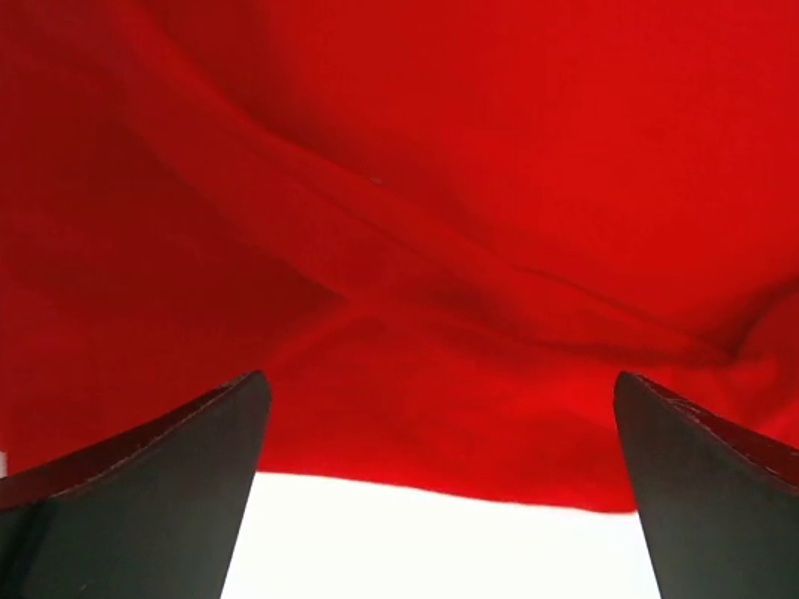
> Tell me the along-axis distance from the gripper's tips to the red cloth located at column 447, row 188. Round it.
I'd say 7 cm.
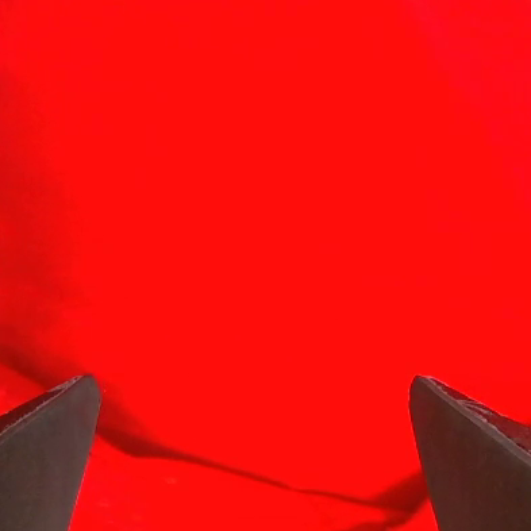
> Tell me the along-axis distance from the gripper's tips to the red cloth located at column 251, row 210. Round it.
I'd say 7 cm.
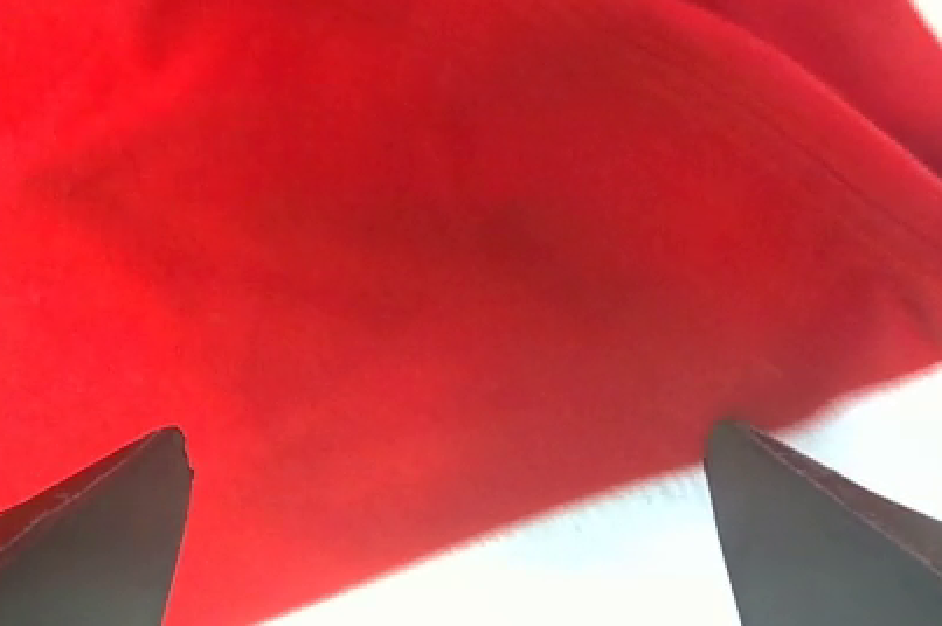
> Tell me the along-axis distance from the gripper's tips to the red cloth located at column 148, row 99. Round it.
I'd say 5 cm.
